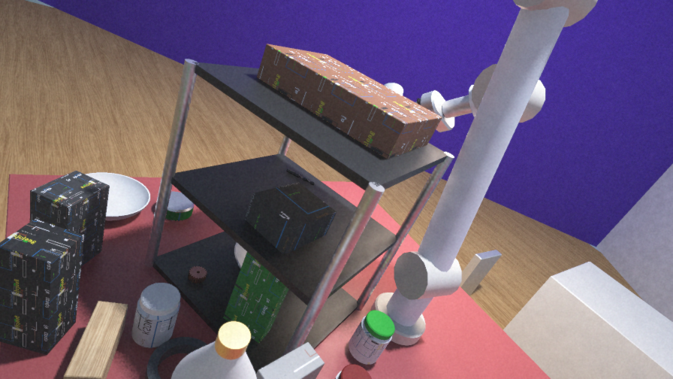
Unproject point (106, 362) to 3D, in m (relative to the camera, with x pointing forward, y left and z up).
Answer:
(0.516, 0.324, -0.244)

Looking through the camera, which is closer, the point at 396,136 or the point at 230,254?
the point at 396,136

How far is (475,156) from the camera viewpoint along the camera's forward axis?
70.8 cm

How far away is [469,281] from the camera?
6.883 feet

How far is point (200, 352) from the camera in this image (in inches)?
14.27

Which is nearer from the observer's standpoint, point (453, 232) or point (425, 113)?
point (425, 113)

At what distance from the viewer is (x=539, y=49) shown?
63.9 centimetres

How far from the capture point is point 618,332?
1.550 m

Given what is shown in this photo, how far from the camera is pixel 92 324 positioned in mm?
553

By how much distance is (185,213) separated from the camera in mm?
902

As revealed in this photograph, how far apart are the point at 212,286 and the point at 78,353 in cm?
27.1

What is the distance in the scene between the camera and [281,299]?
0.660 meters

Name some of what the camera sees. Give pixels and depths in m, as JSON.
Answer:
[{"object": "block", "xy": [98, 342], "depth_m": 0.535}, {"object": "box", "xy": [289, 216], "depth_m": 0.598}, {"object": "can", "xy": [179, 207], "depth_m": 0.895}]

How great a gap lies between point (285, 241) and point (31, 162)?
6.034ft

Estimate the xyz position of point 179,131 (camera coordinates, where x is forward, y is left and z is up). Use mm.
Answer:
(620, 265, 98)

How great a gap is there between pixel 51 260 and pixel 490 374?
2.999 ft

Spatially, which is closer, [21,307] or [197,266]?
[21,307]

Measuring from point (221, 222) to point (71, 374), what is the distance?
279 millimetres
